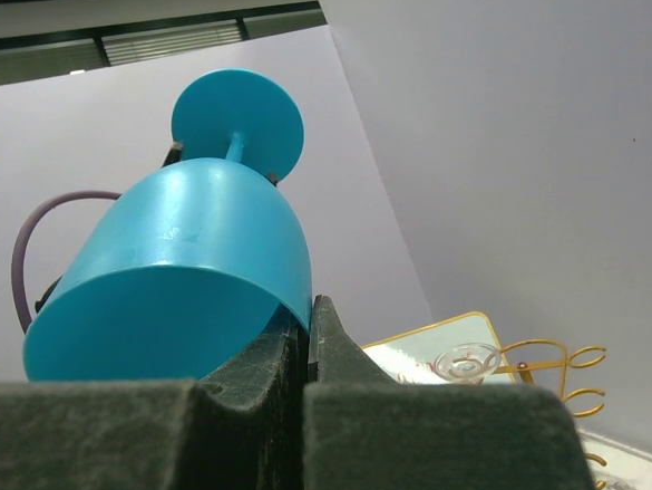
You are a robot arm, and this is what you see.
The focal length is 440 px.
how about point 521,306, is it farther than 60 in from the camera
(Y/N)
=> N
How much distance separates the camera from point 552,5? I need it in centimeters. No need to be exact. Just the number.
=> 55
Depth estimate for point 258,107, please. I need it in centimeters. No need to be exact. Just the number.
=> 24
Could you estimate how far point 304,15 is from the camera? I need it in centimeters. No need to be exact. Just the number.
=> 314
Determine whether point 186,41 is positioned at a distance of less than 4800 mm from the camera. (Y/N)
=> Y
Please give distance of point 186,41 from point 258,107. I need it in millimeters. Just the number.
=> 2983
